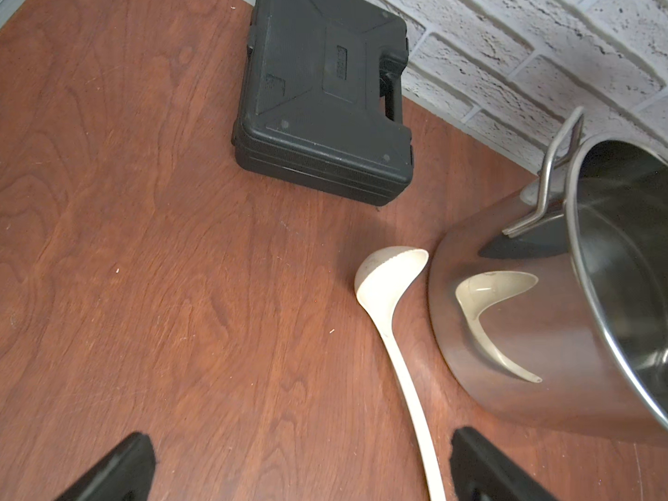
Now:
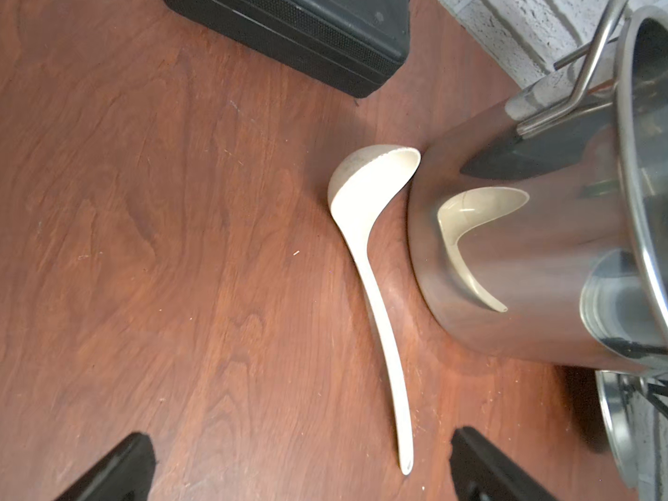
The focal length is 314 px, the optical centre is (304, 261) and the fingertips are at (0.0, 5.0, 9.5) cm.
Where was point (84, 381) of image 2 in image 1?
[179, 429]
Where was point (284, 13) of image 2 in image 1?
[318, 166]
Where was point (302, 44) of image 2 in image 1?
[331, 180]
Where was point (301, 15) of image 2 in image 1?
[329, 165]
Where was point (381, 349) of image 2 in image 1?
[409, 414]
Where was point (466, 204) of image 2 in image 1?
[482, 284]
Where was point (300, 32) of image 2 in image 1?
[330, 174]
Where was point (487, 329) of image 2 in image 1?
[521, 399]
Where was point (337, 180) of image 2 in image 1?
[359, 275]
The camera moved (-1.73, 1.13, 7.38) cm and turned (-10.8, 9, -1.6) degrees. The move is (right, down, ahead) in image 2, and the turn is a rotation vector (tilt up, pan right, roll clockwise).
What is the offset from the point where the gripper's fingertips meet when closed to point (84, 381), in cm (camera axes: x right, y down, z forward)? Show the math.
Match in image 1: (179, 429)
Lens distortion: small
Corrected for the turn = (179, 429) rotated by (10.8, -9, 1.6) degrees = (126, 364)
Disparity in x = 126 - 84 = 42 px
Pixels from centre = 126 - 304 = -178 px
Depth = (focal length * move right - pixels from centre * move ahead) / disparity = (314 * (-1.73) - (-178) * 7.38) / 42 = (-543.22 - (-1313.64)) / 42 = 770.42 / 42 = 18.3 cm
Right of the camera ~ -12.8 cm
Down from the camera ~ 6.5 cm
From the fingertips = (right, down, depth) - fingertips = (-12.8, 6.5, 18.3) - (0.0, 5.0, 9.5) = (-12.8, 1.5, 8.8) cm
Between the fingers? no
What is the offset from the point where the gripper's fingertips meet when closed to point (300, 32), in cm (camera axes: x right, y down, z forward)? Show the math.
Match in image 1: (330, 174)
Lens distortion: small, but non-square pixels can throw off triangulation
Depth by eye ~ 22.3 cm
Right of the camera ~ -0.3 cm
Down from the camera ~ -15.2 cm
From the fingertips = (right, down, depth) - fingertips = (-0.3, -15.2, 22.3) - (0.0, 5.0, 9.5) = (-0.3, -20.2, 12.8) cm
Between the fingers? no
